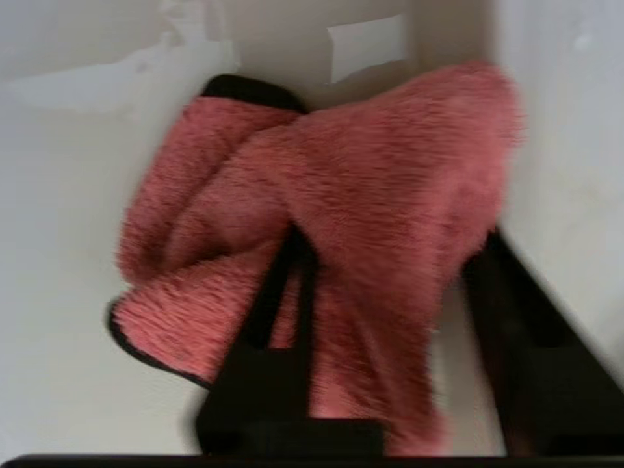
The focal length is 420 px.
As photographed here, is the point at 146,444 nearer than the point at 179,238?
No

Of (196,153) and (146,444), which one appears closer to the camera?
(196,153)

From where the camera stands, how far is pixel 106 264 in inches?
7.55

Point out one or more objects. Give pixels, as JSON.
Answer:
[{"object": "fuzzy towel", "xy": [355, 227]}]

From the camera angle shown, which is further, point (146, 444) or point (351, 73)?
point (146, 444)

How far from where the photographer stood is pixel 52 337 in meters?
0.20

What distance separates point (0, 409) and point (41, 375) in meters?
0.03

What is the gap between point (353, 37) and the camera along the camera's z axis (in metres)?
0.16

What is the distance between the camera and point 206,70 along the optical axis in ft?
0.55

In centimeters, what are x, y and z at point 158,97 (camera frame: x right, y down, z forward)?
(-6.0, -5.3, 17.1)

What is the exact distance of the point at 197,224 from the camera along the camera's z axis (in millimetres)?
152

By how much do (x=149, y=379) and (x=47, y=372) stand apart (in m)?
0.04

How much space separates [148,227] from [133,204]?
14 mm

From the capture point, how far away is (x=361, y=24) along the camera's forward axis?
155mm

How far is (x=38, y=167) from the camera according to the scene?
177 mm

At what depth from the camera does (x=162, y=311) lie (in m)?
0.14

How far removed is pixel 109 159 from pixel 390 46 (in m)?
0.12

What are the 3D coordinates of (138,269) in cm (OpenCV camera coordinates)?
(-6.7, 1.4, 16.9)
